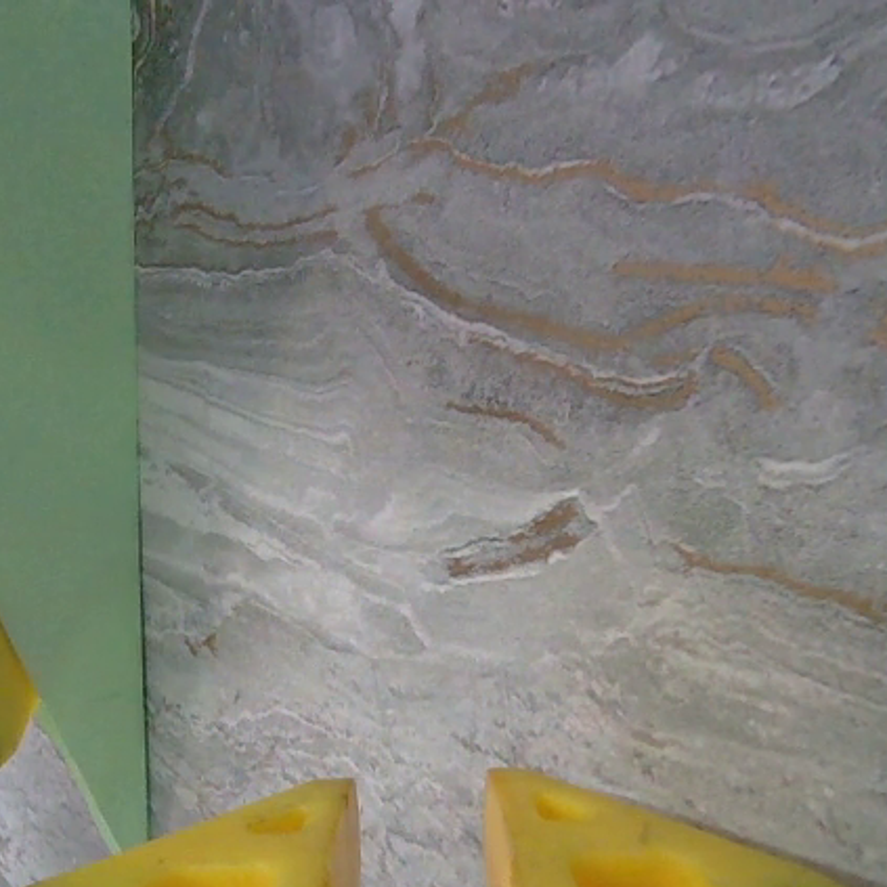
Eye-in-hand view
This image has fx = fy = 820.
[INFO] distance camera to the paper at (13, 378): 0.147 meters
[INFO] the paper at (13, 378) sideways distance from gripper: left: 0.073 meters
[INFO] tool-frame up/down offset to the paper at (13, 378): up: 0.030 meters
